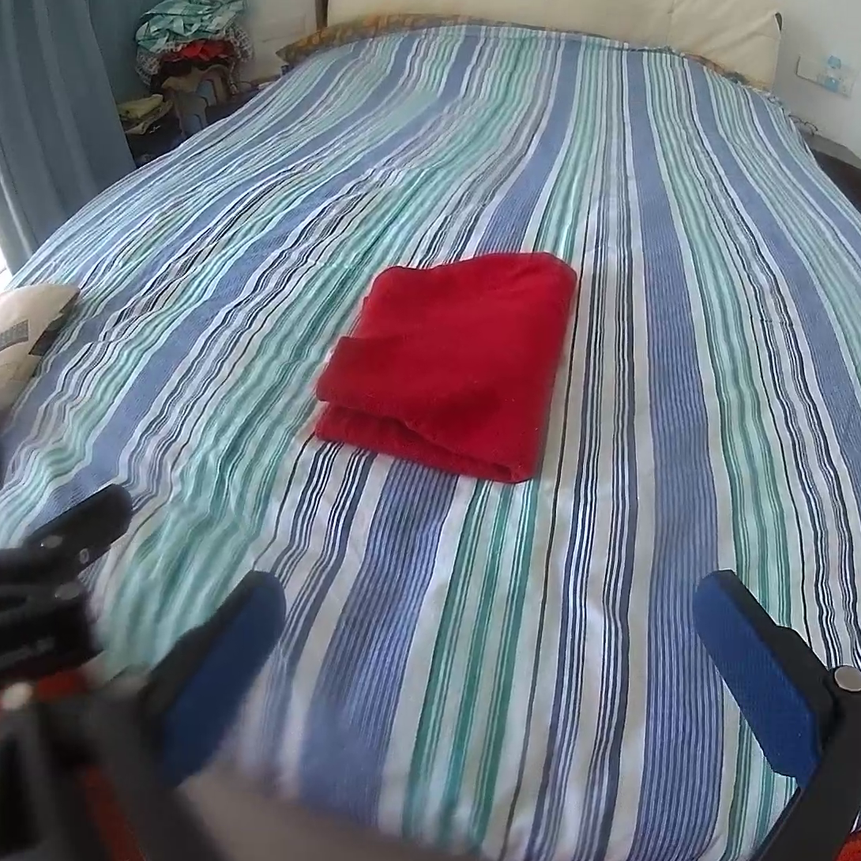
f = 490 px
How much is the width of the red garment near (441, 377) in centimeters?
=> That'd be about 17.9 cm.
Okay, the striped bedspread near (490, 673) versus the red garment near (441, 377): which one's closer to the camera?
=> Closer: the striped bedspread
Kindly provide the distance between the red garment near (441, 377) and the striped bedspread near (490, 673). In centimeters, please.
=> I'd say 22.1 cm.
